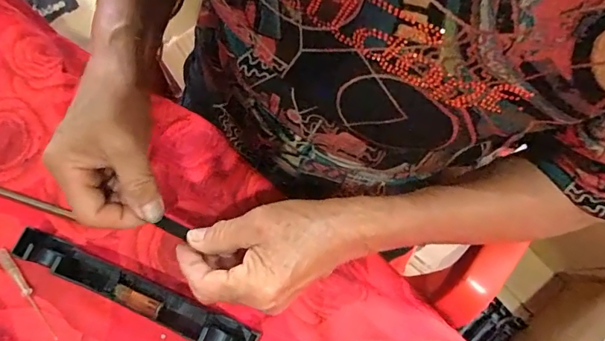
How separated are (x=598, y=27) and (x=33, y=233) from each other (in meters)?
0.367

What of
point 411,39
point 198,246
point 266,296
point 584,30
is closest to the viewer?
point 584,30

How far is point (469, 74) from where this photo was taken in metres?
0.209

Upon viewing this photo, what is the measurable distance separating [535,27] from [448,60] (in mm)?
37

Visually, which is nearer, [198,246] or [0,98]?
[198,246]

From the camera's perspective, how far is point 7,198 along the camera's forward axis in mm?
352

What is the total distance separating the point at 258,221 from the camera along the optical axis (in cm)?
26.5

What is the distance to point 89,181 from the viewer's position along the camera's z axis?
0.898 feet

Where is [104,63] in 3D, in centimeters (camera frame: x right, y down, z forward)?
(-12.9, -6.9, 28.0)

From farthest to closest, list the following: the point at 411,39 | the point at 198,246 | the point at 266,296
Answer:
the point at 198,246 → the point at 266,296 → the point at 411,39

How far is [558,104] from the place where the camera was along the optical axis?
212 millimetres

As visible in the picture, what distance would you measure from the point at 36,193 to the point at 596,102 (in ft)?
1.279

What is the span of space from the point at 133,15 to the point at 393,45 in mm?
185

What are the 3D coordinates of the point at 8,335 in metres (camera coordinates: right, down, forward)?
(-0.223, 0.125, 0.312)

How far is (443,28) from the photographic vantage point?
19.6 centimetres

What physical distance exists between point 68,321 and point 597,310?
750 millimetres

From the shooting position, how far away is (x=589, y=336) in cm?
64.2

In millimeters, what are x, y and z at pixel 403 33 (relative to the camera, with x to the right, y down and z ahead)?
(48, -65, 211)

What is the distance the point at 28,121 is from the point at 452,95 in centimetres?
34.7

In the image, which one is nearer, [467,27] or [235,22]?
[467,27]

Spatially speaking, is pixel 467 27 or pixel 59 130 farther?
pixel 59 130

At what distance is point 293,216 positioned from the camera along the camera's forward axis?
0.262 metres

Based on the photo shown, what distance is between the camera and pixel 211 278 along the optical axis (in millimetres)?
263
